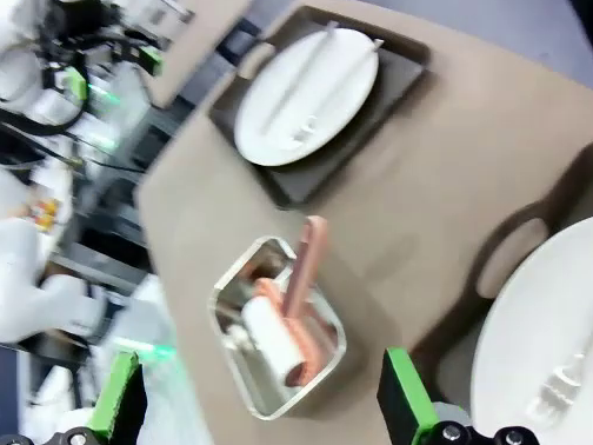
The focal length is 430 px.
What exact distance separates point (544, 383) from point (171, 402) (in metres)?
0.698

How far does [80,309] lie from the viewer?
745mm

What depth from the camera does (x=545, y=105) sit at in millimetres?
382

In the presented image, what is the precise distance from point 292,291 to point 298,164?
0.760ft

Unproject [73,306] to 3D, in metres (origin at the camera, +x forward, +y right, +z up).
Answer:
(0.733, -0.427, -0.158)

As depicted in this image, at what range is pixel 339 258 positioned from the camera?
1.549 feet

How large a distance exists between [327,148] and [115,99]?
73.80 inches

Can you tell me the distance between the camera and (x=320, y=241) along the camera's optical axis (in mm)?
374

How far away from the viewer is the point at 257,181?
0.636 metres

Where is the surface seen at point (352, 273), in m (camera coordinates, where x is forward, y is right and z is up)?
(0.453, 0.060, -0.054)

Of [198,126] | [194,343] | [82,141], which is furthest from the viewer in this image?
[82,141]

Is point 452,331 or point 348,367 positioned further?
point 348,367

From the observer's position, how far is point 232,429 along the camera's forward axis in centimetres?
46.0

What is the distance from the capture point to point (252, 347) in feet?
1.566

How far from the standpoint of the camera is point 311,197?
1.762ft

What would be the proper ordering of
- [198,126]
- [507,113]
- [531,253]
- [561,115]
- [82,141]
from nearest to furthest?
[531,253]
[561,115]
[507,113]
[198,126]
[82,141]

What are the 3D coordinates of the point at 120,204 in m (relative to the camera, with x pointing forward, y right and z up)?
(1.914, -0.832, 0.094)

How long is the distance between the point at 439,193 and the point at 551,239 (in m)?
0.135

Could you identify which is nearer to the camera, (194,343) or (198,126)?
(194,343)

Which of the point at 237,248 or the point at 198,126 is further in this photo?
the point at 198,126

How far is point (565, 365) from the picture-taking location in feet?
0.907

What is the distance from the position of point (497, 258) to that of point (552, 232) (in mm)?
57

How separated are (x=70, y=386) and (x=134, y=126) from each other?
1.092 meters
